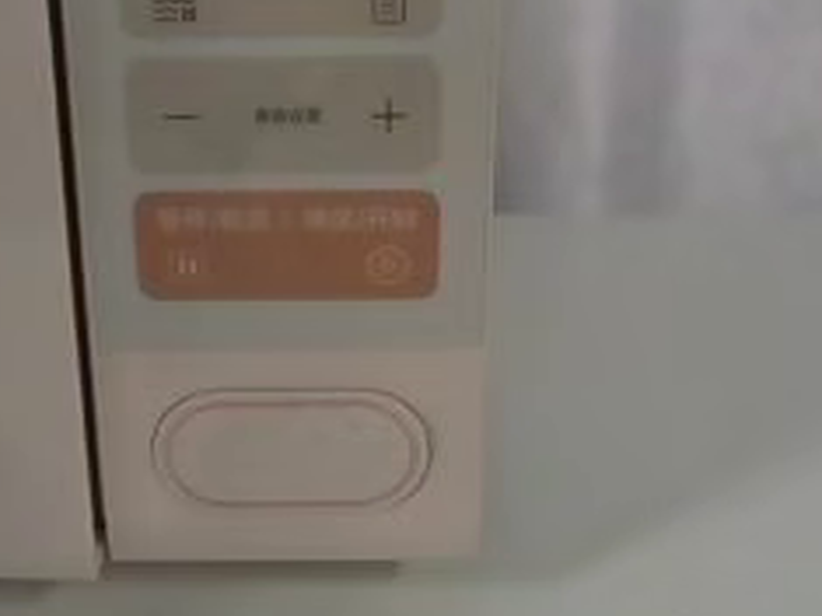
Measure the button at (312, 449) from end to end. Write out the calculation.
Real size ≈ 5.8 cm
Edge pixels: (152, 449), (431, 449)
Size in pixels = 431 - 152 = 279 px
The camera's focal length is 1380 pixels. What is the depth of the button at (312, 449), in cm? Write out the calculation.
Distance from the camera = focal length * real size / size in pixels = 1380 * 5.8 / 279 = 28.7 cm
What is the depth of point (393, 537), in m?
0.296
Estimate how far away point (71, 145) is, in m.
0.265
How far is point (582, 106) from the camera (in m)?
0.570
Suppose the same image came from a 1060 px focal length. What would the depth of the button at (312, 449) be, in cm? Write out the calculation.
Distance from the camera = focal length * real size / size in pixels = 1060 * 5.8 / 279 = 22.0 cm
